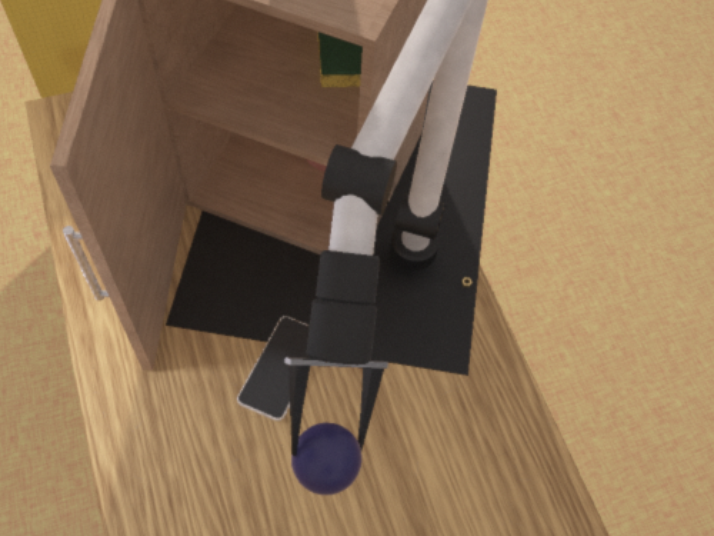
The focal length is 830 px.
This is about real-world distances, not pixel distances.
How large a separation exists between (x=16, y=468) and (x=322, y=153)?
3.749 ft

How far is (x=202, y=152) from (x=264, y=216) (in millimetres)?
134

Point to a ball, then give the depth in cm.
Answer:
[327, 459], 76.0 cm

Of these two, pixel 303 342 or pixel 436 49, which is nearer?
pixel 436 49

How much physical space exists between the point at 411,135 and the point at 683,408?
105.3cm

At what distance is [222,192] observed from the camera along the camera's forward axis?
128.4 centimetres

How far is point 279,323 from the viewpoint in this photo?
3.879ft

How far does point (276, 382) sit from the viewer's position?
1139 millimetres

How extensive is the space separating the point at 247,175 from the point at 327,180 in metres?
0.557

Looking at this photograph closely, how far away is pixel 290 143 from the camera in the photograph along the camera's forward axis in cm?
105.2

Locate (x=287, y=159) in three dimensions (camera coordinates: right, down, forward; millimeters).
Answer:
(-110, -173, 1320)

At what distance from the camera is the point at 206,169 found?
50.77 inches

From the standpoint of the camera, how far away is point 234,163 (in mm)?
1311

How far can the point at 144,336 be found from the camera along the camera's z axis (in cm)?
108.5

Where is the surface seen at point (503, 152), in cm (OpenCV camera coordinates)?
(40.0, -31.7, 225.3)

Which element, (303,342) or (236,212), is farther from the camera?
(236,212)

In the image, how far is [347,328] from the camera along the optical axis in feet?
2.494

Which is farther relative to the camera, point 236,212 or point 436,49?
point 236,212
